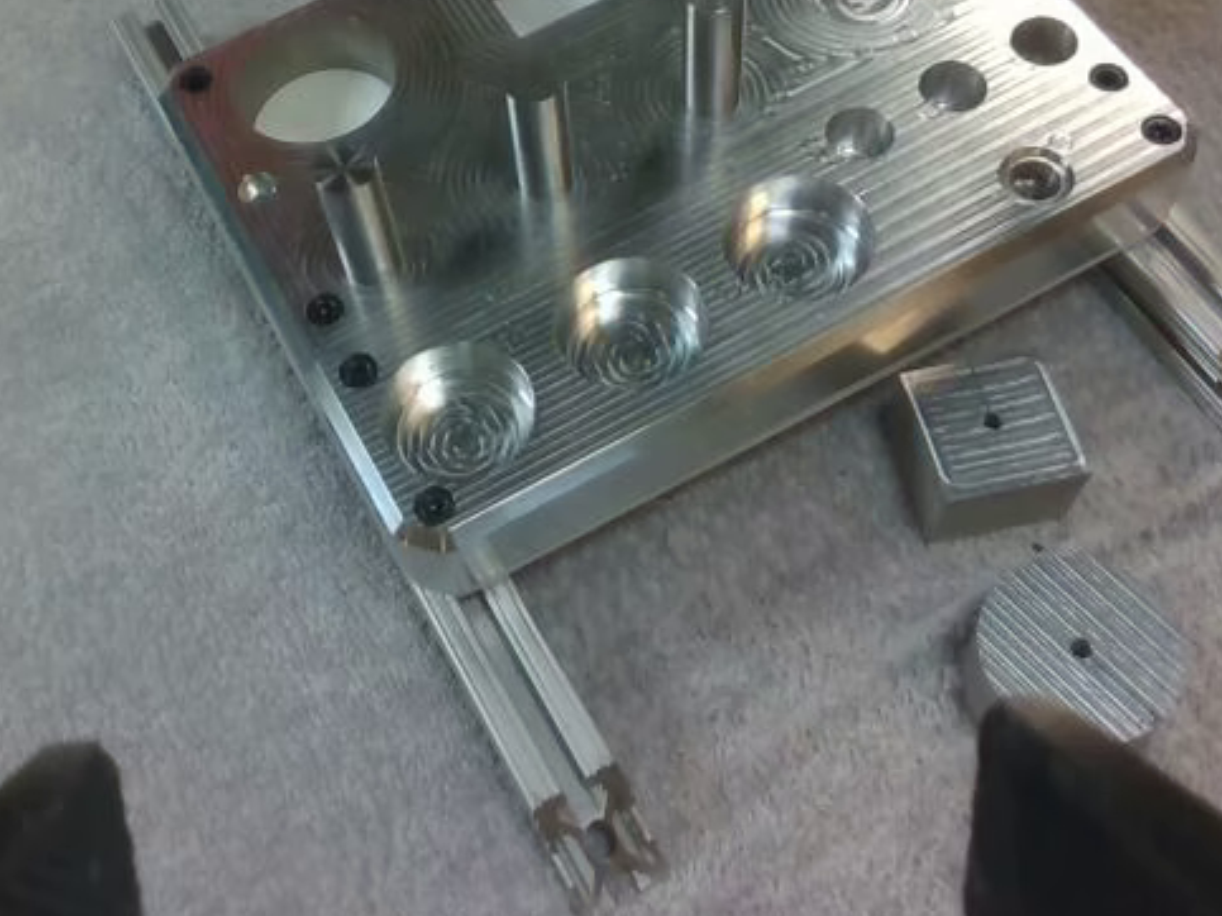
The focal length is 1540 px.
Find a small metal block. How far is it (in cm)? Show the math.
Position in the image: (987, 451)
Edges: (900, 460), (1071, 429)
Size in pixels = √((1071 − 900)² + (460 − 429)²) = 174 px
Physical size ≈ 4.5 cm
Depth = focal length × physical size ÷ size in pixels = 1540 × 4.5 ÷ 174 = 39.8 cm
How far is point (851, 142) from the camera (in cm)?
42.9
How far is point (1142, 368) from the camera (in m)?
0.450
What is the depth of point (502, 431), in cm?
39.8
